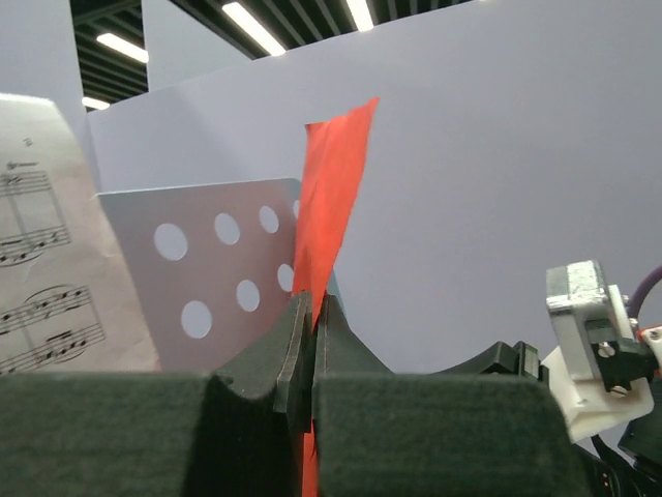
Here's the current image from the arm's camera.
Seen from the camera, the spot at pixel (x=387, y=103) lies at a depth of 54.9 cm.
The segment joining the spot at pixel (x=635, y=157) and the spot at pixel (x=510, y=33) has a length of 21.7 cm.
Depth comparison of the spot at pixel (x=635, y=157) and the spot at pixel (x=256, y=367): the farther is the spot at pixel (x=635, y=157).
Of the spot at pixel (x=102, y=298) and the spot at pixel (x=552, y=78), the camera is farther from the spot at pixel (x=552, y=78).
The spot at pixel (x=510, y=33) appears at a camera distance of 49.8 cm.
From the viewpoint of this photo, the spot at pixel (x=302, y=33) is 294.2 cm away.
